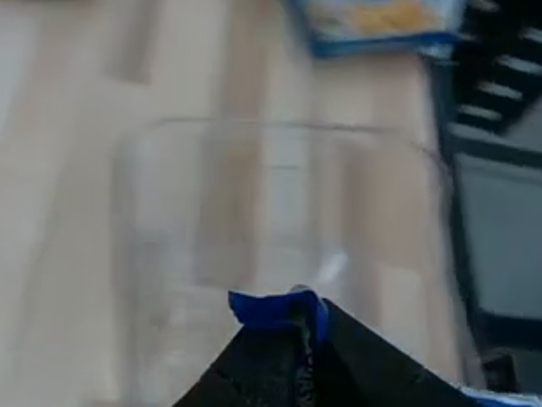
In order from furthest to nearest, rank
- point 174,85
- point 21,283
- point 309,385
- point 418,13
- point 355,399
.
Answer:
point 418,13 → point 174,85 → point 21,283 → point 309,385 → point 355,399

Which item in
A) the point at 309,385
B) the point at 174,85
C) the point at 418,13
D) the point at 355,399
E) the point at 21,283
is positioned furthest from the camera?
the point at 418,13

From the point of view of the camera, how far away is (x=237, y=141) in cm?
42.8

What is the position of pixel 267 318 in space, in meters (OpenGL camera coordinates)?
(-0.001, -0.019, -0.093)

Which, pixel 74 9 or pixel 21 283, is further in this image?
pixel 74 9

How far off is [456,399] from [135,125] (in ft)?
1.215

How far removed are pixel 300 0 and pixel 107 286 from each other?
0.975 feet

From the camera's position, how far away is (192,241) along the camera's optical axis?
37.3cm

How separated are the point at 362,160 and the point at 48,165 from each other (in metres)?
0.237

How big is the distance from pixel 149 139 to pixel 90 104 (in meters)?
0.050

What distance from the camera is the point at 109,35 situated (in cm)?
44.3

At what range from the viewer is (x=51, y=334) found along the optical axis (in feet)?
1.034

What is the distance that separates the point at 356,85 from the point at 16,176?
0.289 metres

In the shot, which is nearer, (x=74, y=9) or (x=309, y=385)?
(x=309, y=385)

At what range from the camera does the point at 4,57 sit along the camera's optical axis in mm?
402

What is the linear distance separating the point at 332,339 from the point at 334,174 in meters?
0.360

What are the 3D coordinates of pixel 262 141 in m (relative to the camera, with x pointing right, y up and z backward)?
(-0.007, 0.047, -0.435)

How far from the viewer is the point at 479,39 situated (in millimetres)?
694

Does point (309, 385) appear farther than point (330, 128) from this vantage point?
No

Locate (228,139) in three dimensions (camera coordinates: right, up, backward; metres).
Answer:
(-0.032, 0.047, -0.426)

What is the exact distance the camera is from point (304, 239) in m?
0.402

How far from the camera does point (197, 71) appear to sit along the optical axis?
1.484ft

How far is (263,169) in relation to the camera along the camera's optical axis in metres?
0.421
